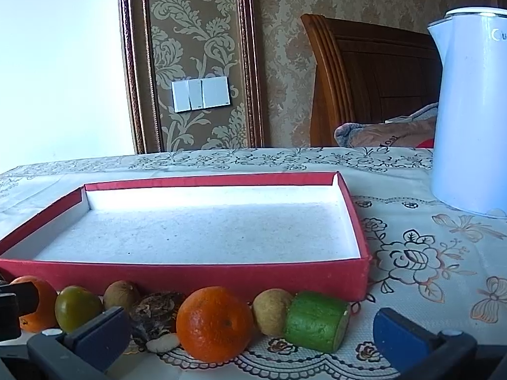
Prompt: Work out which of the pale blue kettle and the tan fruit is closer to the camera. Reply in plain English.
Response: Of the pale blue kettle and the tan fruit, the one in front from the camera's view is the tan fruit.

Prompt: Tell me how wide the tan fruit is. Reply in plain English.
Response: The real-world width of the tan fruit is close to 2.0 centimeters.

